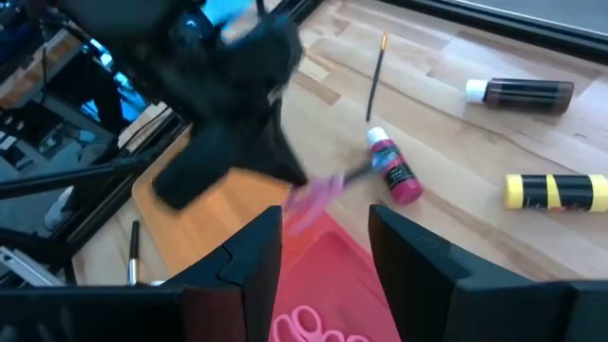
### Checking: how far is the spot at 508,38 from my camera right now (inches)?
~15.8 inches.

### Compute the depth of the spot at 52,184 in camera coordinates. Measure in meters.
~0.482 meters.

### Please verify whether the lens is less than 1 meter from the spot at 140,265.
Yes.

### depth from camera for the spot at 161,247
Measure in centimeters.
~49.0 centimeters.

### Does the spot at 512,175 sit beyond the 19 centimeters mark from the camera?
Yes.

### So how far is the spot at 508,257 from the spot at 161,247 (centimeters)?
~46.8 centimeters.

